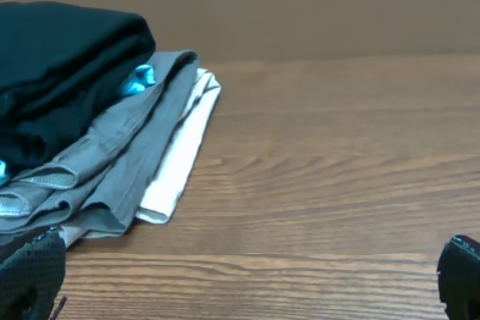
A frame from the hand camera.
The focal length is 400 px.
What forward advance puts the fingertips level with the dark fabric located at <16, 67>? 9.0 in
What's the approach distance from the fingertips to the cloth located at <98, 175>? 7.4 in
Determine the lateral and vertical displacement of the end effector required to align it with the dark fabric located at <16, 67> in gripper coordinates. Left by 7.6 in, then down by 1.5 in
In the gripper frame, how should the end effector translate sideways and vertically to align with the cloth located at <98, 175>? Left by 4.9 in, then down by 4.4 in
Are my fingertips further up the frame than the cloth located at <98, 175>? No
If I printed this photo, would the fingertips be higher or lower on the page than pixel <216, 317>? Higher
